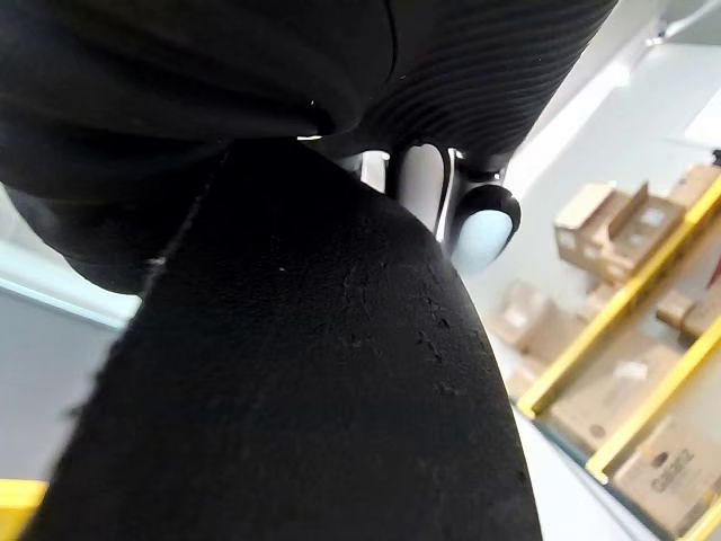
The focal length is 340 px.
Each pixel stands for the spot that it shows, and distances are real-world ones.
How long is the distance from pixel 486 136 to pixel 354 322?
0.073 meters

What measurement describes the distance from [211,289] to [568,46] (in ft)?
0.300

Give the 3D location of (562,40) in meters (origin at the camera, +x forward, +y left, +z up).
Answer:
(0.073, -0.045, 0.053)

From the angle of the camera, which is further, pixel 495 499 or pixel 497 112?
pixel 497 112

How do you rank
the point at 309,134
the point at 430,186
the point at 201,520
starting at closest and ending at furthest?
the point at 201,520 → the point at 309,134 → the point at 430,186

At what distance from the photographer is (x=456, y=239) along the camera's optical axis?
12.4 centimetres

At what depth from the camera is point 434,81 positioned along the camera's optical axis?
7.6 centimetres

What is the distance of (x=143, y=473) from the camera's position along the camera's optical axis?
38mm

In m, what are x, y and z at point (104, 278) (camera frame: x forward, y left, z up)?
(0.084, 0.062, 0.002)

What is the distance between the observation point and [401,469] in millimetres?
48

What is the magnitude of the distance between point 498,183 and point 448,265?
5.9 centimetres

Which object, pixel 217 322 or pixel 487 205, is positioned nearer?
pixel 217 322

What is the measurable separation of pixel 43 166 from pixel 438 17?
0.074 m

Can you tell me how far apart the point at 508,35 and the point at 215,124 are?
0.205ft

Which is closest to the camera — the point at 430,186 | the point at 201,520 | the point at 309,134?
the point at 201,520

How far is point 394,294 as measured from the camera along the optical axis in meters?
0.064

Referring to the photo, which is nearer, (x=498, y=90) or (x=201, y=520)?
(x=201, y=520)

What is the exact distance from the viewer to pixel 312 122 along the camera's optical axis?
0.199ft

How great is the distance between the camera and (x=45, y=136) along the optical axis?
0.163 feet

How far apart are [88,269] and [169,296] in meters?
0.046

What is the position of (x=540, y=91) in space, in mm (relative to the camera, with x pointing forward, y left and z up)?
(86, -48, 49)

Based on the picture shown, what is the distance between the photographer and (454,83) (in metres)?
0.078

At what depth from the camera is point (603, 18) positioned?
0.078 meters
